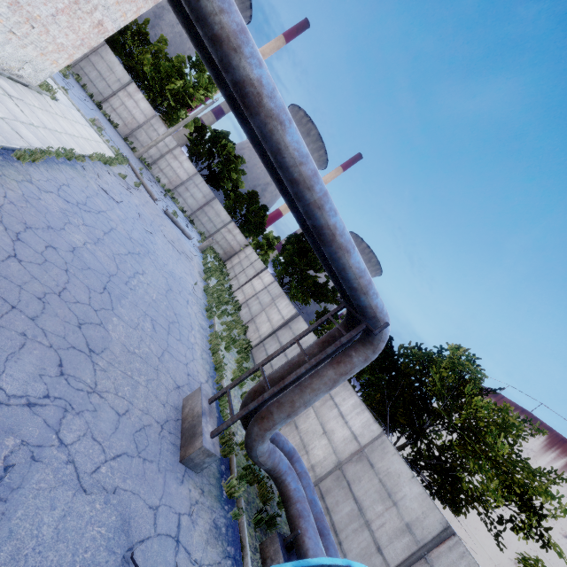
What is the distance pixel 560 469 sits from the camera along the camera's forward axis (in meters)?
50.7

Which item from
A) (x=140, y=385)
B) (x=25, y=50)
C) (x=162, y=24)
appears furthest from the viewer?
(x=162, y=24)

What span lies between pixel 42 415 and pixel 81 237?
558 cm

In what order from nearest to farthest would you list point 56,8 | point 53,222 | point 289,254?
point 53,222, point 56,8, point 289,254

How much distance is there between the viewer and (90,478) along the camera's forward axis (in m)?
3.98

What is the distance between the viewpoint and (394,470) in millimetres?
8539

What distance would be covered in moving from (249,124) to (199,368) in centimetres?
747

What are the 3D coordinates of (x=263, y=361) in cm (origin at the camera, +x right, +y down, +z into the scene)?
(-50, 196, 710)

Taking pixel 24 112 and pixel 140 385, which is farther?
pixel 24 112

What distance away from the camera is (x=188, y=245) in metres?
20.9

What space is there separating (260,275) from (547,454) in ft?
219

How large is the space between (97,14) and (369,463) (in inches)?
744

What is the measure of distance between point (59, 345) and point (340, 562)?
17.3 ft

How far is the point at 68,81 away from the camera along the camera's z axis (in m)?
20.2

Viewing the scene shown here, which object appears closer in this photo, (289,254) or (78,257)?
(78,257)

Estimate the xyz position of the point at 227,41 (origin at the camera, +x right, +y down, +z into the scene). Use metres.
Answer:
(-0.72, -3.10, 3.63)

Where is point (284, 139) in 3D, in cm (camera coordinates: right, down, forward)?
(2, -215, 423)

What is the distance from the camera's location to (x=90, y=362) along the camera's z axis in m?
5.33

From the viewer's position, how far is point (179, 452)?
19.5 ft

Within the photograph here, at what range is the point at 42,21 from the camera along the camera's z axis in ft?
31.1

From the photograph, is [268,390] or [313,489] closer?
[268,390]

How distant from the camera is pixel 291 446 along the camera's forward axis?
8.30m

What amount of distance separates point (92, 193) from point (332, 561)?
12.7 m
